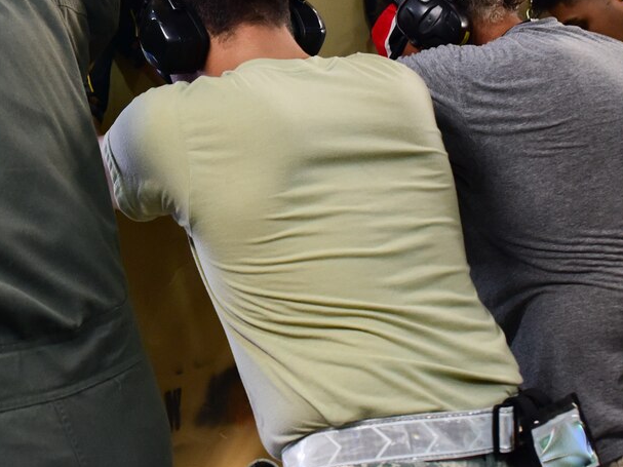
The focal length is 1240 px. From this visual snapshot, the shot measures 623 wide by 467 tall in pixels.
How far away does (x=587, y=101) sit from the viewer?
229 cm

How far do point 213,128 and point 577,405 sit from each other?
0.78 metres

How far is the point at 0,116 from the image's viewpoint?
1.97 metres

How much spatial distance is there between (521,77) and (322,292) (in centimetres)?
60

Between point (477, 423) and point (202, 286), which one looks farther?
point (202, 286)

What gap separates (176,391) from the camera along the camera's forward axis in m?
3.00

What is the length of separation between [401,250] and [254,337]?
0.29 metres

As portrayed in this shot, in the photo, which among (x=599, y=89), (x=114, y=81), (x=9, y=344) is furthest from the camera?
(x=114, y=81)

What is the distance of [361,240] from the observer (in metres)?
2.07

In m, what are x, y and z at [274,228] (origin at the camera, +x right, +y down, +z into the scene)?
(-0.06, -0.01, 2.06)

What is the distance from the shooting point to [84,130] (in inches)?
84.7

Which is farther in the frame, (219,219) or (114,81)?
(114,81)

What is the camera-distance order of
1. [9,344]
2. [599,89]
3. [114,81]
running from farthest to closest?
[114,81] > [599,89] > [9,344]

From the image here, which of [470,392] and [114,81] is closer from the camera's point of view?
[470,392]

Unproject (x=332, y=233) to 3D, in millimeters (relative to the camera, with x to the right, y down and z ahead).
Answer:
(34, -1, 2057)

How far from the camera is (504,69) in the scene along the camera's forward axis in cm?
233

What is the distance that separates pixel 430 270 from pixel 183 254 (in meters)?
0.98

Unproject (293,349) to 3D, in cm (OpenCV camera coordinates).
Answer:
(-3, 19, 209)

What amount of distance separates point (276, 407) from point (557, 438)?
47 centimetres

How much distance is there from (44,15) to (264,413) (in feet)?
2.65

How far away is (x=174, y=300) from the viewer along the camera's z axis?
2963 millimetres

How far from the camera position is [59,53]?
7.18 feet

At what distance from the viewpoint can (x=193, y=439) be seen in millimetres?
3061
